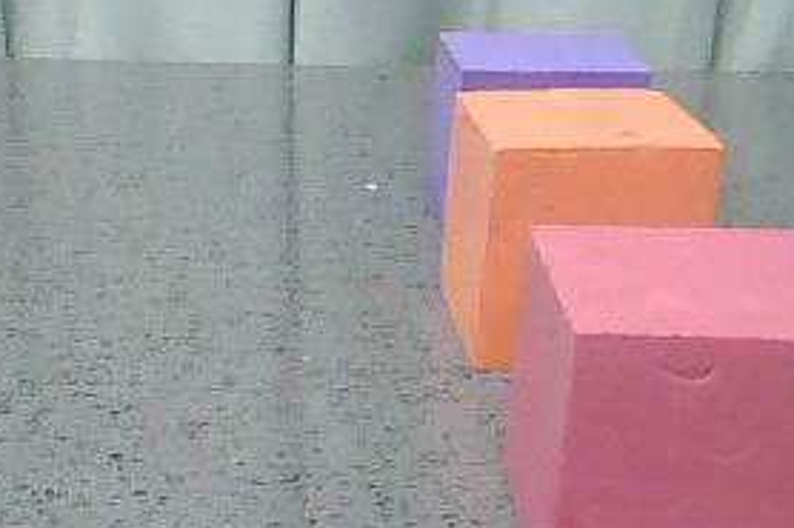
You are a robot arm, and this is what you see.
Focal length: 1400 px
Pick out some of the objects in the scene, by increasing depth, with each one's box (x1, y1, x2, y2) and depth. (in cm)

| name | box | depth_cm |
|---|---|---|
| orange block | [443, 88, 725, 368] | 35.1 |
| purple block | [431, 31, 654, 217] | 45.4 |

